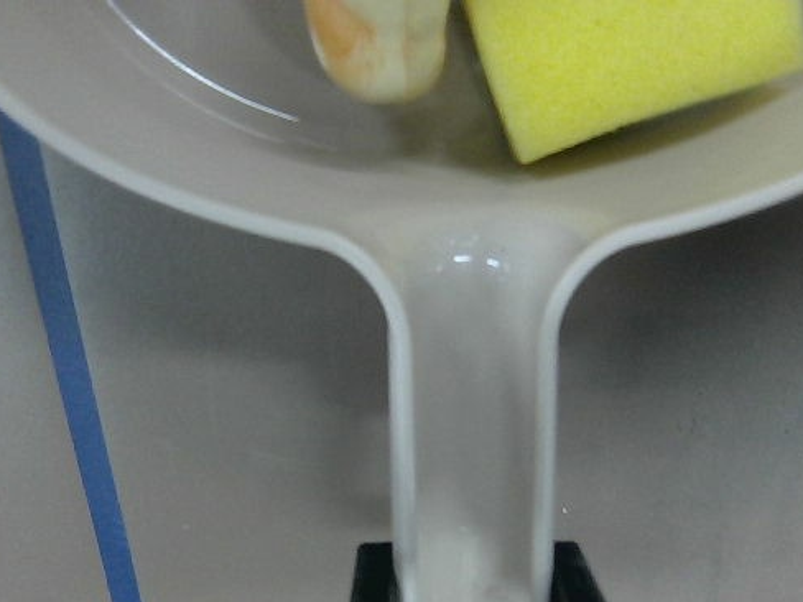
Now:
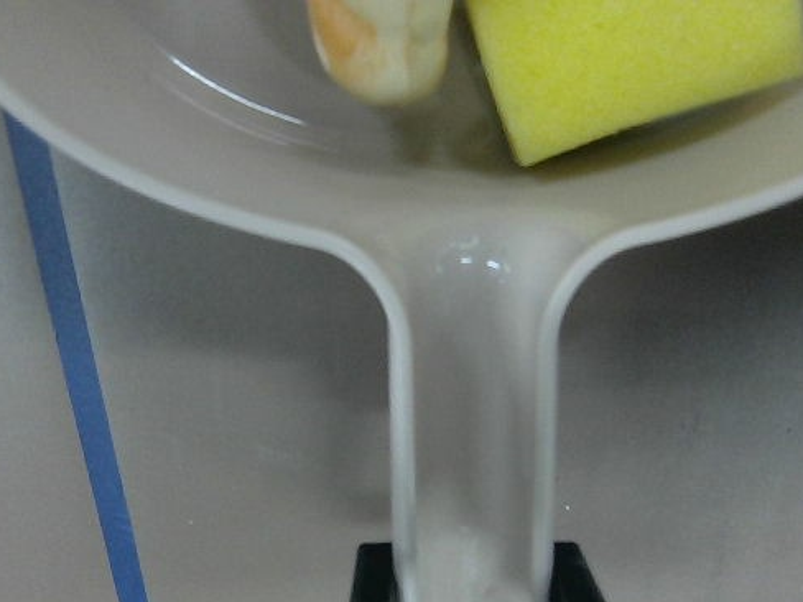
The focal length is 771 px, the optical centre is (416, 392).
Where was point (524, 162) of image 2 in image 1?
[523, 159]
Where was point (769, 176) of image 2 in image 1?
[769, 177]
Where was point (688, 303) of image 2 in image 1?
[686, 304]
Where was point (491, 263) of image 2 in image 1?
[490, 262]
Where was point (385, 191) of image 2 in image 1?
[382, 192]
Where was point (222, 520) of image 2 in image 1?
[217, 524]
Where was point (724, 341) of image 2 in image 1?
[722, 342]
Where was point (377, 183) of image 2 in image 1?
[374, 184]
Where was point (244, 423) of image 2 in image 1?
[239, 426]
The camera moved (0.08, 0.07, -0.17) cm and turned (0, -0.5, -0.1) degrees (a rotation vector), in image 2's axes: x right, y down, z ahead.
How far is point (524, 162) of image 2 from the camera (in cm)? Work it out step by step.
Same point in image 1: (523, 159)
Lens distortion: small
Corrected for the turn = (523, 159) rotated by (0, 0.5, 0.1) degrees = (530, 159)
Shift in x = 530 - 524 = 6 px, too small to triangulate
Estimated depth ≈ 16.8 cm
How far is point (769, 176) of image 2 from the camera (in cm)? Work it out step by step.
Same point in image 1: (769, 177)
Lens distortion: small
Corrected for the turn = (769, 177) rotated by (0, 0.5, 0.1) degrees = (778, 177)
Shift in x = 778 - 769 = 9 px, too small to triangulate
Estimated depth ≈ 14.0 cm
